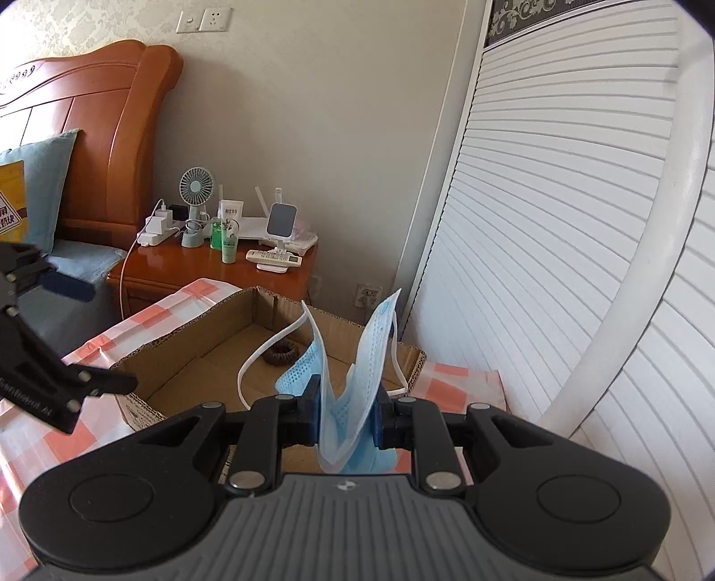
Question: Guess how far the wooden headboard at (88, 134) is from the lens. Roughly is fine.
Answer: 67 centimetres

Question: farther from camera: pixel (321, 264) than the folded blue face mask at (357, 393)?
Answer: yep

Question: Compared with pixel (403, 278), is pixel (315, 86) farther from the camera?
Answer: nope

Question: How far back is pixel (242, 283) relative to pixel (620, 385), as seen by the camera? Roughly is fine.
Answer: 50 centimetres

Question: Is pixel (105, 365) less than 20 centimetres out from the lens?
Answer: nope

